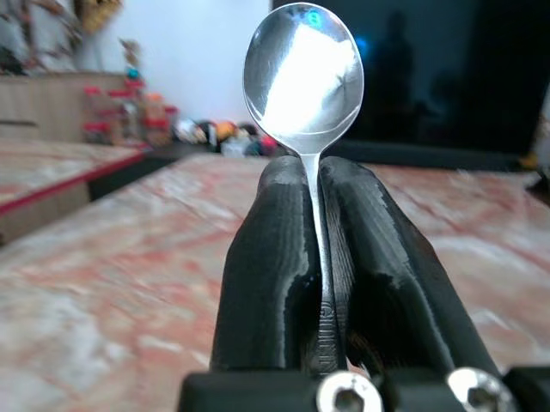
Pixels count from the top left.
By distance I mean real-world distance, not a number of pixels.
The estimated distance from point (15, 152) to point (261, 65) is 101 cm.
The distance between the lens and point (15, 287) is 34 cm.
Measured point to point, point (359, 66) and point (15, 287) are 38 cm apart.
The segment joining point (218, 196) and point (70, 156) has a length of 51 cm.
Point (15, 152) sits 88 cm from the camera.
